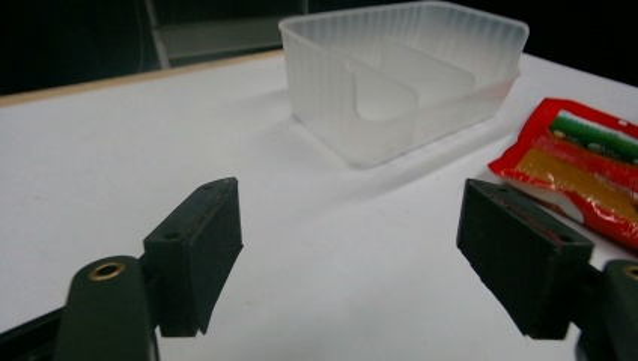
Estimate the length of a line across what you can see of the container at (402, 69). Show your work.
True size: about 24.7 cm
Edge pixels: (290, 96), (517, 68)
Apparent size = sqrt((517 - 290)^2 + (96 - 68)^2) = 229 px
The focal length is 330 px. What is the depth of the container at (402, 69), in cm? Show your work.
Depth = focal length * true size / apparent size = 330 * 24.7 / 229 = 35.6 cm
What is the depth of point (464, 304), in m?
0.197
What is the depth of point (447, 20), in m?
0.400
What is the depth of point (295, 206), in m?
0.254
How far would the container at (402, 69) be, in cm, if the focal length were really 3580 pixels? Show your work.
Depth = focal length * true size / apparent size = 3580 * 24.7 / 229 = 386.1 cm
